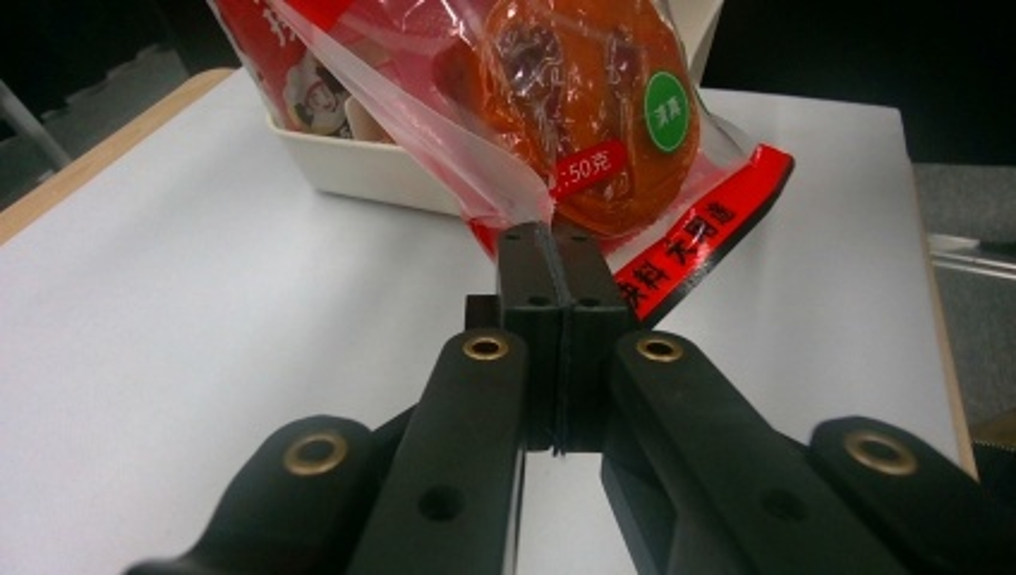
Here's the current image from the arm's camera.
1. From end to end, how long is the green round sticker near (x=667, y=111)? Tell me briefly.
Approximately 2.0 centimeters.
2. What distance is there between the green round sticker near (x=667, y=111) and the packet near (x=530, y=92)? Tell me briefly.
Close to 3.7 centimeters.
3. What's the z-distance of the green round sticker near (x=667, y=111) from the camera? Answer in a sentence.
Its depth is about 13.6 centimeters.
